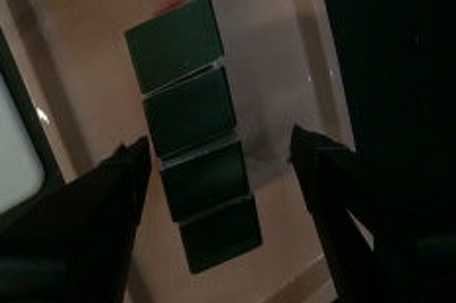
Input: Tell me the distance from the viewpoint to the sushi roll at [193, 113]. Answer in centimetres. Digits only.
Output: 12.8
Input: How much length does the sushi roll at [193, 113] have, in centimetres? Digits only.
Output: 3.5
